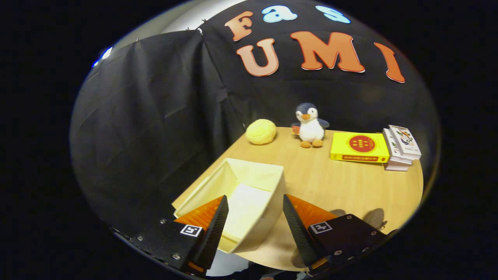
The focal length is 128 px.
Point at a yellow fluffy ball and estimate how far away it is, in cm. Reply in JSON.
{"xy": [261, 132], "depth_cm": 65.9}
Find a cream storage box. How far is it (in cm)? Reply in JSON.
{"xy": [268, 173], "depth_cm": 34.6}
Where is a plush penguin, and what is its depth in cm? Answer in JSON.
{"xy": [310, 125], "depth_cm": 55.2}
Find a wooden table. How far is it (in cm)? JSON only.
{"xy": [334, 186], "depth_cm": 35.8}
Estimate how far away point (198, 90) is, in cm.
92.3
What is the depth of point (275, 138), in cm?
72.6
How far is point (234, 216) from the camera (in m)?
0.371
